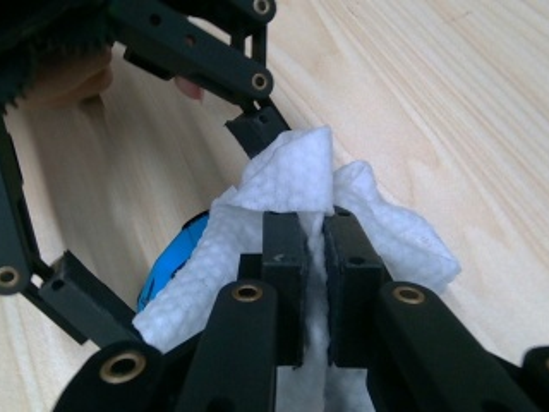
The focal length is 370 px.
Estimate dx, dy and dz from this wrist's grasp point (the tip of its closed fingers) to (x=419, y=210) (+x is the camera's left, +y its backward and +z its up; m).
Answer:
(-0.051, -0.038, 0.007)

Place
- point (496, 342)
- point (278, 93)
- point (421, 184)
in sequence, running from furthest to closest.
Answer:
1. point (278, 93)
2. point (421, 184)
3. point (496, 342)

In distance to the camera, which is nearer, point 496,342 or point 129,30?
point 129,30

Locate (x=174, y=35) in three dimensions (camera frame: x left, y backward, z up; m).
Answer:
(0.028, -0.101, 0.047)

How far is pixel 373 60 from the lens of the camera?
18.7 centimetres

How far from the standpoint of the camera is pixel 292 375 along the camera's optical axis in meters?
0.08

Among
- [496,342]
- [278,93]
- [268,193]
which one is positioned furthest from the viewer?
[278,93]

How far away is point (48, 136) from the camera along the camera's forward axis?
0.545 ft

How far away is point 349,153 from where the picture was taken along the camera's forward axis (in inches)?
6.40

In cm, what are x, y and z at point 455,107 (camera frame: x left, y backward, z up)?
(-8.4, -17.4, 4.6)

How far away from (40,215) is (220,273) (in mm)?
107

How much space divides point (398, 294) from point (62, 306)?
0.09 m

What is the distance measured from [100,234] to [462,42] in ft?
0.65

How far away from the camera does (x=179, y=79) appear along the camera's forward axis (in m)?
0.13

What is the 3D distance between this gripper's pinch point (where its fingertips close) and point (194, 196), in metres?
0.06

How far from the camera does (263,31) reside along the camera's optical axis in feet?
0.38

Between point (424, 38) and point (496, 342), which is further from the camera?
point (424, 38)

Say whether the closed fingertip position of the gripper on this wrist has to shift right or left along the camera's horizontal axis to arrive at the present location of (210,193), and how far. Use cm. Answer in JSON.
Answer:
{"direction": "left", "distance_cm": 3.4}

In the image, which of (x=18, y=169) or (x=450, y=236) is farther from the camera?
(x=450, y=236)

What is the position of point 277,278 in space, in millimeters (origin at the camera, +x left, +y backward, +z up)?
(0, -70, -14)

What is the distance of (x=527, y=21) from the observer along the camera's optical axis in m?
0.20

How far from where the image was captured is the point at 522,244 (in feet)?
0.48

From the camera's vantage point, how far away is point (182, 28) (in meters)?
0.10

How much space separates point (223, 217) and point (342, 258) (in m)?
0.03

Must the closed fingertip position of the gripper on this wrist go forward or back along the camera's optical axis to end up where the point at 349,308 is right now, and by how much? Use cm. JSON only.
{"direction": "back", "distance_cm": 3.9}

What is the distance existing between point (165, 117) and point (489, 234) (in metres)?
0.15

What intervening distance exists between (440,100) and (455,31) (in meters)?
0.05
